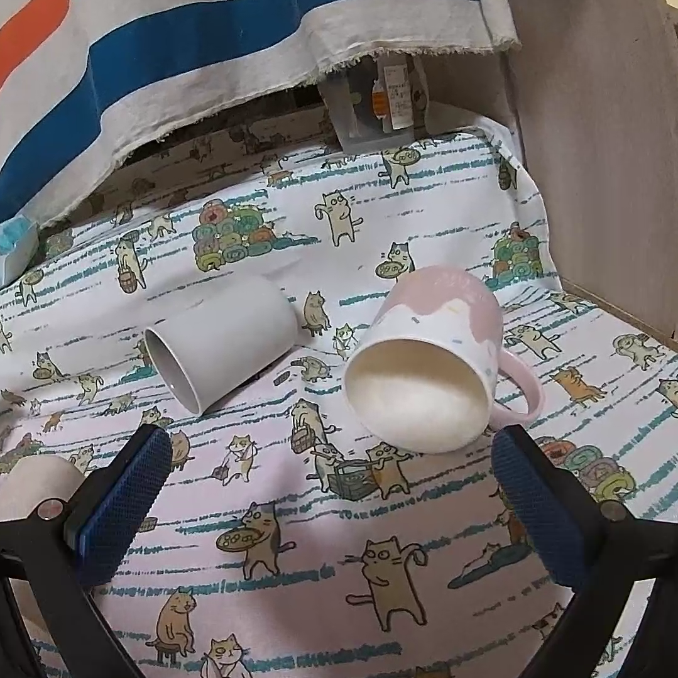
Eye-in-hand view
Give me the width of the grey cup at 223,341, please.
0.072 m.

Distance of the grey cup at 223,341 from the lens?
0.279 m.

